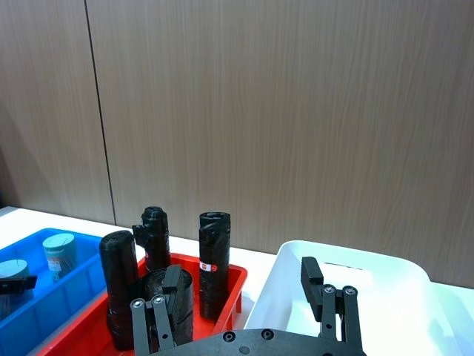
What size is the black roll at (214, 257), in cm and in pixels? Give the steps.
Actual span ~ 16.2 cm
Edge pixels: (214, 212), (214, 320)
Span in the image = 320 - 212 = 108 px
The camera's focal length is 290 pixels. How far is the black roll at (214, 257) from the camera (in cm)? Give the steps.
Distance from the camera = focal length * actual span / span in the image = 290 * 16.2 / 108 = 43.5 cm
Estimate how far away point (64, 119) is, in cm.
69.5
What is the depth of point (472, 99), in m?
0.440
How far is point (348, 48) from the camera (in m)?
0.472
